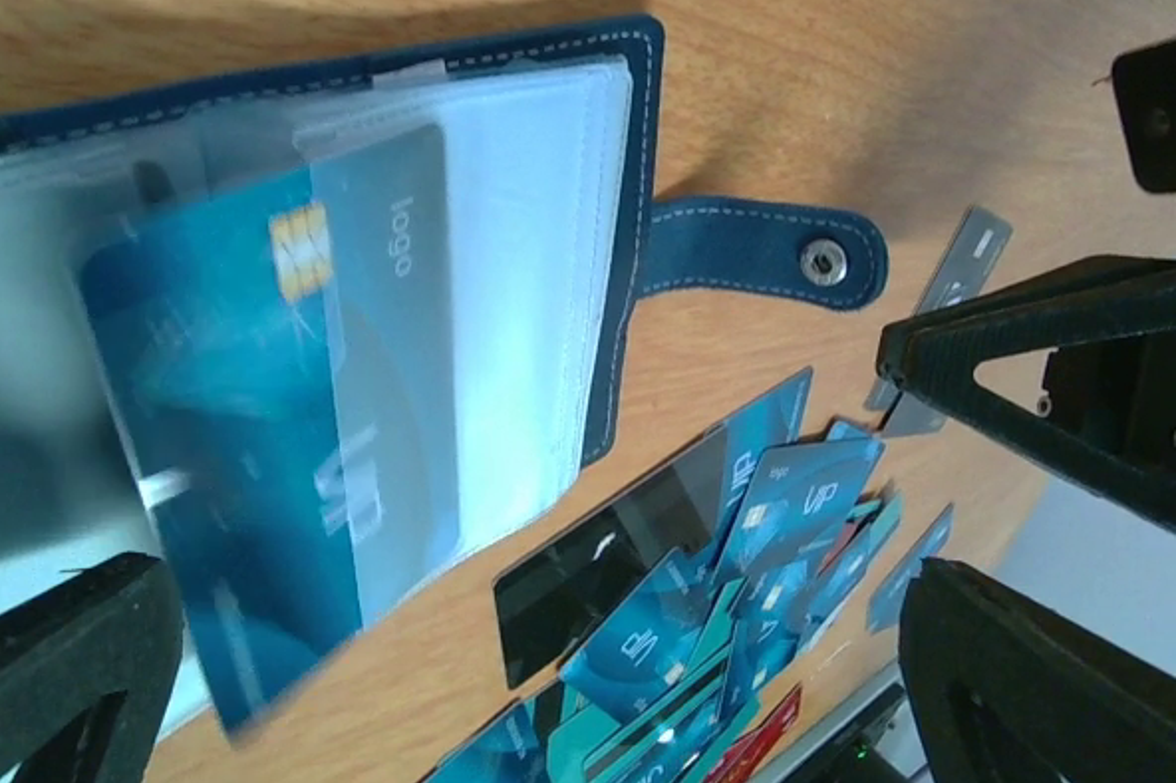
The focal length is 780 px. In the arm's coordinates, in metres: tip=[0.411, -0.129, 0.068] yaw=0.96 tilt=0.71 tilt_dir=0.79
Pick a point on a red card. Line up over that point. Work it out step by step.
Red card: at (745, 756)
Spot straight below the gripper: (384, 445)
Offset right in the image ~ 0.202 m
Offset up in the image ~ -0.355 m
Image right, in the arm's axes = (cos(yaw), sin(yaw)) = (cos(0.96), sin(0.96)) = (0.574, 0.819)
Image up, in the arm's axes = (-sin(yaw), cos(yaw)) = (-0.819, 0.574)
Move = offset right * image right + offset up * image up = 0.202 * (0.574, 0.819) + (-0.355) * (-0.819, 0.574) = (0.407, -0.038) m
Target = tip + move = (0.411, -0.129) + (0.407, -0.038) = (0.818, -0.167) m
Distance to move = sqrt(0.407**2 + (-0.038)**2) = 0.409 m
Already lined up (within 0.02 m)? 0.409 >= 0.02, so no
